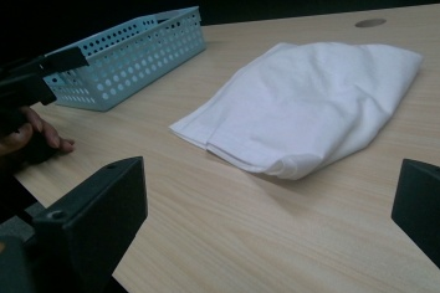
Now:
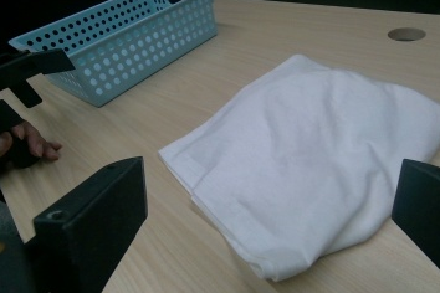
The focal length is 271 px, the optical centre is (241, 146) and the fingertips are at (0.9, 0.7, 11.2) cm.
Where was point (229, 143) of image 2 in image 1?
[234, 103]
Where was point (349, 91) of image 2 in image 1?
[331, 52]
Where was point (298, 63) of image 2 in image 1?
[283, 47]
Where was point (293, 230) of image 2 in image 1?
[303, 143]
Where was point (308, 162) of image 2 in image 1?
[306, 99]
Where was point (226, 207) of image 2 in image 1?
[240, 145]
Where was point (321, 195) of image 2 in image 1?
[321, 117]
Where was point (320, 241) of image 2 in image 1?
[328, 143]
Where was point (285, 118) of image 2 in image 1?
[279, 77]
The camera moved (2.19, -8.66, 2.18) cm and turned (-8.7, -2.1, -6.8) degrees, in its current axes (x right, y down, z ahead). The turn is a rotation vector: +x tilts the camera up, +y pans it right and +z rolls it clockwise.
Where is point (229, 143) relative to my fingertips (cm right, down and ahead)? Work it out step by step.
Same point in image 1: (234, 103)
Lens distortion: small
Corrected for the turn = (234, 103) rotated by (8.7, 2.1, 6.8) degrees = (252, 60)
Parallax in y = 60 - 143 = -83 px
Pixels from centre = 60 - 146 = -86 px
Depth = (focal length · move down - pixels from centre · move ahead) / parallax = (271 · (-8.66) - (-86) · 2.18) / (-83) = (-2346.86 - (-187.48)) / (-83) = -2159.38 / (-83) = 26.0 cm
Right of the camera = (x - centre x) · depth / focal length = (229 - 241) · 26.0 / 271 = -1.2 cm
Down from the camera = (y - centre y) · depth / focal length = (143 - 146) · 26.0 / 271 = -0.3 cm
From the fingertips = (right, down, depth) - fingertips = (-1.2, -0.3, 26.0) - (0.9, 0.7, 11.2) = (-2.1, -1.0, 14.8) cm
Between the fingers? no
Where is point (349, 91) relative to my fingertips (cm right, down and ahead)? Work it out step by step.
Same point in image 1: (331, 52)
Lens distortion: small
Corrected for the turn = (331, 52) rotated by (8.7, 2.1, 6.8) degrees = (362, 15)
Parallax in y = 15 - 91 = -76 px
Pixels from centre = 15 - 146 = -131 px
Depth = (focal length · move down - pixels from centre · move ahead) / parallax = (271 · (-8.66) - (-131) · 2.18) / (-76) = (-2346.86 - (-285.58)) / (-76) = -2061.28 / (-76) = 27.1 cm
Right of the camera = (x - centre x) · depth / focal length = (349 - 241) · 27.1 / 271 = 10.8 cm
Down from the camera = (y - centre y) · depth / focal length = (91 - 146) · 27.1 / 271 = -5.5 cm
From the fingertips = (right, down, depth) - fingertips = (10.8, -5.5, 27.1) - (0.9, 0.7, 11.2) = (9.9, -6.2, 15.9) cm
Between the fingers? no
